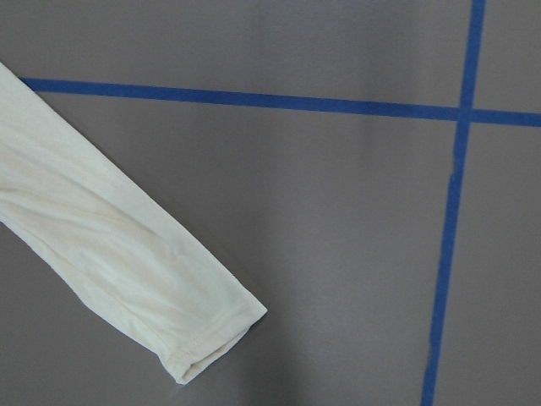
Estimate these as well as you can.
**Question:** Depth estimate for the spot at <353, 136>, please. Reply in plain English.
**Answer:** Maybe 30.4 cm.

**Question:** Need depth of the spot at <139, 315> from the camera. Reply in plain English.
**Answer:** It's roughly 32.5 cm from the lens.

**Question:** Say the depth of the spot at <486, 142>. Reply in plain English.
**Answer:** Estimated at 29.9 cm.

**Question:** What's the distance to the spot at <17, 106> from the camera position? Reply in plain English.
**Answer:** Its depth is about 31.3 cm.

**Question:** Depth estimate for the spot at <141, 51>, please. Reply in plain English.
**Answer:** The spot at <141, 51> sits about 30.7 cm away.

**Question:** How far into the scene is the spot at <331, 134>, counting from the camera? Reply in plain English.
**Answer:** Somewhere near 30.5 cm.

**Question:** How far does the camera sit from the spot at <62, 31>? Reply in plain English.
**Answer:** I'd estimate 30.9 cm.

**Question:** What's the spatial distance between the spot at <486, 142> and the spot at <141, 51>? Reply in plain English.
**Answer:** Somewhere around 27.6 cm.

